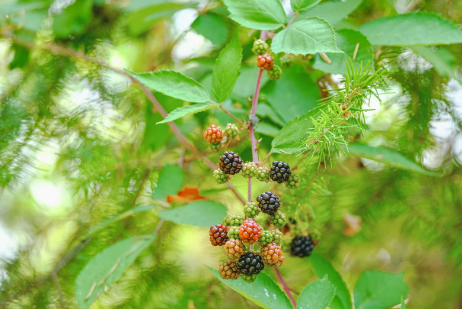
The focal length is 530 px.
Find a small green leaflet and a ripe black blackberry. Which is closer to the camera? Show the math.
Small green leaflet: pixel (387, 157), depth ≈ 37.2 cm
Ripe black blackberry: pixel (250, 263), depth ≈ 28.4 cm
Comparison: 28.4 < 37.2
Closer to the camera: ripe black blackberry
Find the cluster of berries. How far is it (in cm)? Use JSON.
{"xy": [266, 59], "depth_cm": 33.6}
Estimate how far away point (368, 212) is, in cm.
50.6
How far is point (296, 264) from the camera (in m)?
0.504
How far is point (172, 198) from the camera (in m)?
0.414
